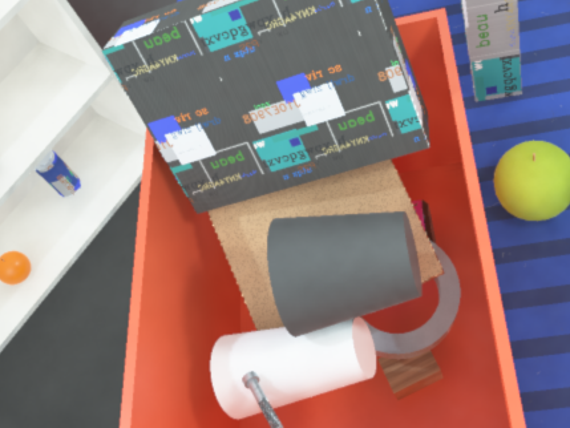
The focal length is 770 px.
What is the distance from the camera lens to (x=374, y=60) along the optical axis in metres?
0.56

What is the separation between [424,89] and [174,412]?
0.36 metres

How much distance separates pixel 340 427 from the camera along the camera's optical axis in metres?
0.70

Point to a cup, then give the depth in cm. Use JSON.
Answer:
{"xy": [340, 267], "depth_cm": 52.7}

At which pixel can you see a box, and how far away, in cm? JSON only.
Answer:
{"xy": [274, 79], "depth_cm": 57.5}

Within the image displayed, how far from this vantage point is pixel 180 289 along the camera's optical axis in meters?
0.65

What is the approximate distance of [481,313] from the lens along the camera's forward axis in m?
0.71

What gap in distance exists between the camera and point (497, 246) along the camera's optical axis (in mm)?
747

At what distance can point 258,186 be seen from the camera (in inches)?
24.98

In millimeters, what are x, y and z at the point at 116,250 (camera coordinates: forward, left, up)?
(1902, 407, -88)

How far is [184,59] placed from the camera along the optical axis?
57.5 cm

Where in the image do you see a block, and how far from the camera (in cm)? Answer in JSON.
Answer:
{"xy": [411, 374], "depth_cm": 68.4}

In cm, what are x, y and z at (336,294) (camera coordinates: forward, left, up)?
(53.1, -3.6, -5.5)

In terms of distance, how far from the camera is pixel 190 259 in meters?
0.68
